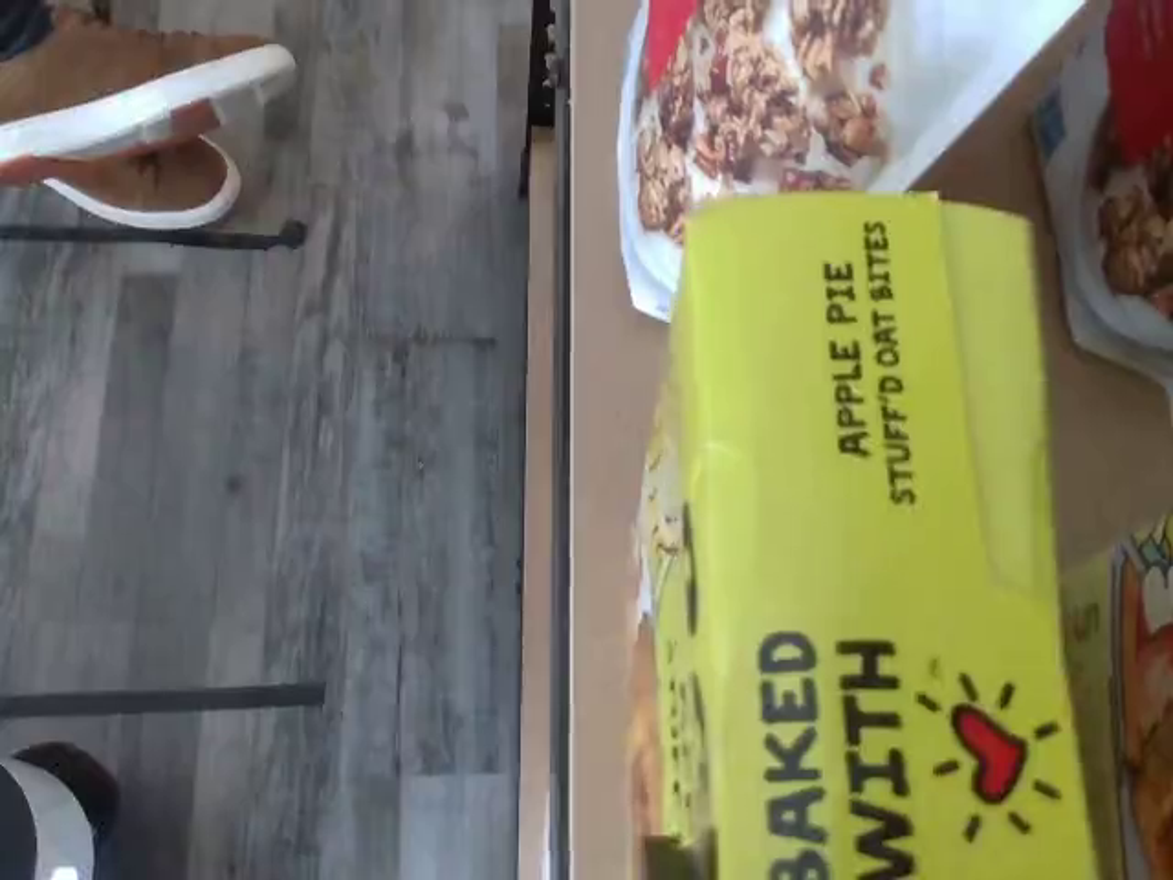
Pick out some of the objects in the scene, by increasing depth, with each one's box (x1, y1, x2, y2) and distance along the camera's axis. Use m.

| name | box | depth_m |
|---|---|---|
| white granola bag | [618, 0, 1083, 319] | 0.249 |
| white granola bag | [1034, 24, 1173, 394] | 0.303 |
| brown shoe | [0, 9, 295, 183] | 0.992 |
| brown shoe | [44, 139, 240, 229] | 1.103 |

